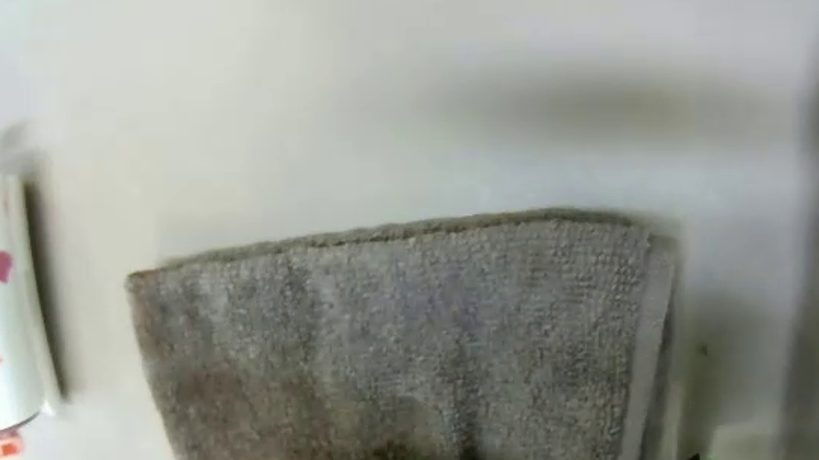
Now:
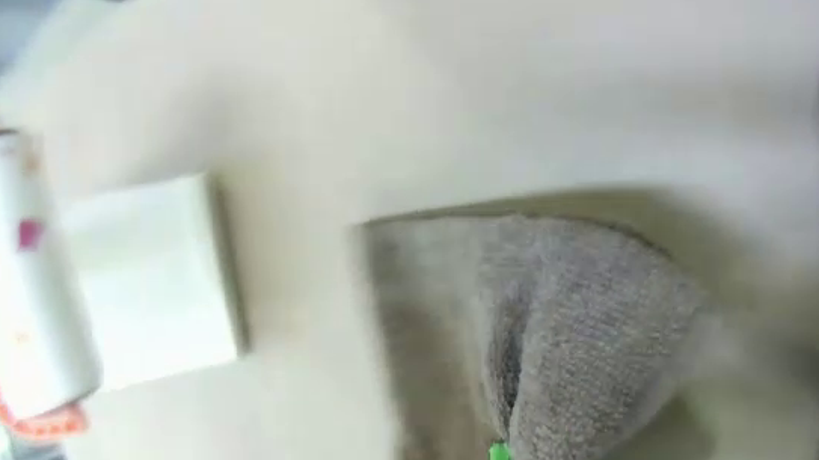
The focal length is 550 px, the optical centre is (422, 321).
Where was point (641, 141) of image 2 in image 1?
[575, 140]
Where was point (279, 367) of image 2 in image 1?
[101, 424]
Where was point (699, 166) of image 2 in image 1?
[651, 177]
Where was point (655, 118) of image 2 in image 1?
[595, 111]
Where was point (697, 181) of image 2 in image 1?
[648, 196]
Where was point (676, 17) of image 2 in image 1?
out of view
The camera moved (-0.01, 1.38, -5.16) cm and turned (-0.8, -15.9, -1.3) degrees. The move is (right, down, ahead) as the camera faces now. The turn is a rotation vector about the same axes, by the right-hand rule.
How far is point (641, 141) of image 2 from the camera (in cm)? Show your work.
Match in image 1: (575, 140)
Lens distortion: too large to triangulate
Depth by eye ≈ 15.9 cm
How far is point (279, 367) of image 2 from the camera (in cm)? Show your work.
Match in image 1: (101, 424)
Lens distortion: too large to triangulate
Depth by eye ≈ 28.5 cm
